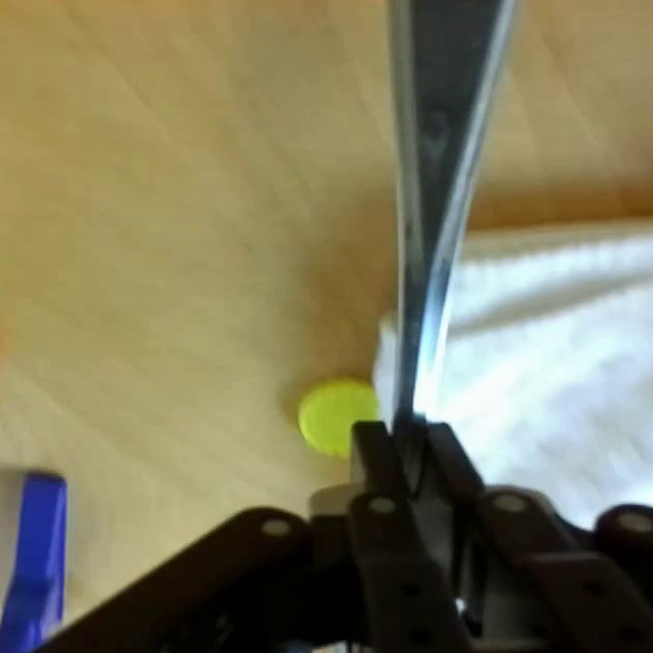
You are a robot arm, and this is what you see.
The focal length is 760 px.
[request] I'd like the distance from the camera to the yellow disc. Give it in mm. Leave out the unit.
[reply] 254
[request] Would the yellow disc go between two walls 10 mm apart?
[reply] No.
[request] Estimate how far from the lens the silver fork is. Give it in mm. Leave out the unit.
[reply] 123
[request] what depth is the white cloth at
Give it in mm. Leave out the unit.
[reply] 222
